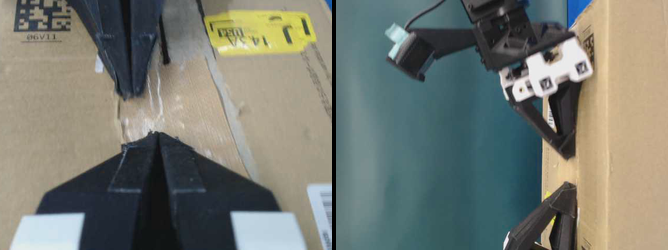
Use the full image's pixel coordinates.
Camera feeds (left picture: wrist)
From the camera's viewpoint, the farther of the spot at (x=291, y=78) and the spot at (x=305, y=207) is the spot at (x=291, y=78).
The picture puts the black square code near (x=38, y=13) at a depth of 0.21 m.
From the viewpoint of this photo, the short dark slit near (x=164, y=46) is 0.20 m away.
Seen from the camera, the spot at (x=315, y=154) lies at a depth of 0.18 m.
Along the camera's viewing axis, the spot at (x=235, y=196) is 0.10 m out.
